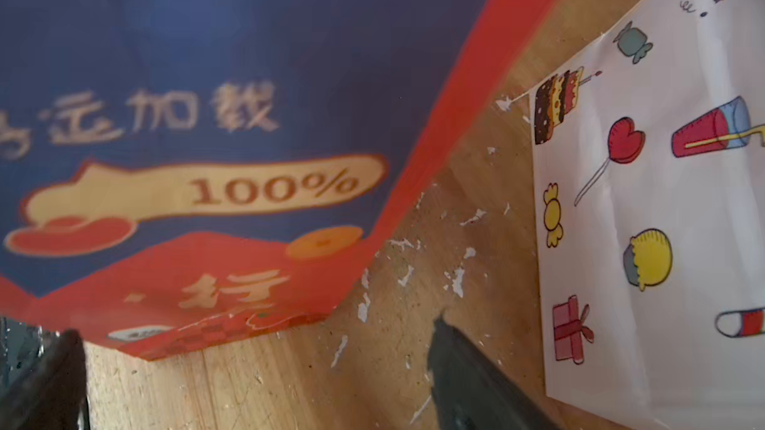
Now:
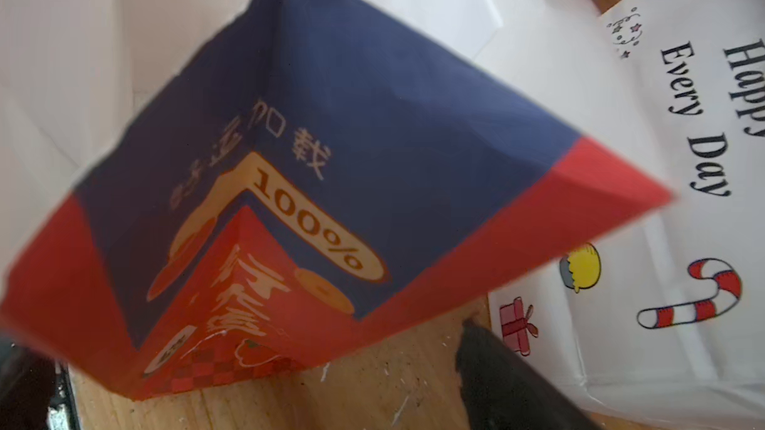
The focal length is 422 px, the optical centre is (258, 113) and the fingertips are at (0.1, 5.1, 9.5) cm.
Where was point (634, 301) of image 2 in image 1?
[713, 301]
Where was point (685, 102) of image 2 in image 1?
out of view
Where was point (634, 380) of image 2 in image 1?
[710, 403]
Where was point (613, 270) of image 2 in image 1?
[686, 262]
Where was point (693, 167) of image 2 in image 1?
out of view
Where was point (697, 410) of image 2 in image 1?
out of view
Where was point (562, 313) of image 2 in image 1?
[623, 315]
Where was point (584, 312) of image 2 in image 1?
[650, 314]
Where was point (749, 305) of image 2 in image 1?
out of view
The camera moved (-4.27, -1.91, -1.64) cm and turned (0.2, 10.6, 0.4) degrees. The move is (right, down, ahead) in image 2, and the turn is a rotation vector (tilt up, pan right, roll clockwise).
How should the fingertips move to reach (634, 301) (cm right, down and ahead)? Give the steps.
Same point in image 1: (713, 301)
Lens distortion: small
Corrected for the turn = (713, 301) rotated by (-0.2, -10.6, -0.4) degrees = (572, 271)
Shift in x = 572 - 634 = -62 px
Pixels from centre = 572 - 258 = 314 px
Depth = (focal length * move right - pixels from centre * move ahead) / shift = (422 * (-4.27) - 314 * (-1.64)) / (-62) = (-1801.94 - (-514.96)) / (-62) = -1286.98 / (-62) = 20.8 cm
Right of the camera ≈ 18.7 cm
Down from the camera ≈ 8.7 cm
Offset = (right, down, depth) - fingertips = (18.7, 8.7, 20.8) - (0.1, 5.1, 9.5) = (18.6, 3.6, 11.3) cm
Would closing now pinch that exact spot? no
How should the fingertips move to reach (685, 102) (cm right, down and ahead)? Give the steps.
Same point in image 1: out of view, so can't triangulate
Depth by eye ≈ 21.2 cm
Right of the camera ≈ 21.6 cm
Down from the camera ≈ -0.5 cm
Offset = (right, down, depth) - fingertips = (21.6, -0.5, 21.2) - (0.1, 5.1, 9.5) = (21.5, -5.6, 11.7) cm
Would closing now pinch that exact spot? no
